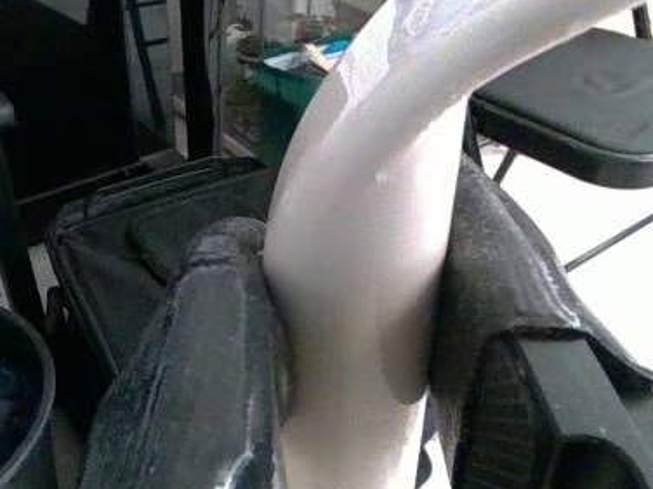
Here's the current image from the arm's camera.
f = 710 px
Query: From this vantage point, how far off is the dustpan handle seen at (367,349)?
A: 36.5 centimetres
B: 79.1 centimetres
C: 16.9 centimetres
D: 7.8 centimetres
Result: D
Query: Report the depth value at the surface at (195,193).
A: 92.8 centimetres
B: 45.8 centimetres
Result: A
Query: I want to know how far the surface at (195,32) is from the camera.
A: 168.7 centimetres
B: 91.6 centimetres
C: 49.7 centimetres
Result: B
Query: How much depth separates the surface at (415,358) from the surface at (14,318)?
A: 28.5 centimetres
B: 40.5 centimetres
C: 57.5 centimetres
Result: C
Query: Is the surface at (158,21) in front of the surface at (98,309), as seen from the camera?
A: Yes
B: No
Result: B
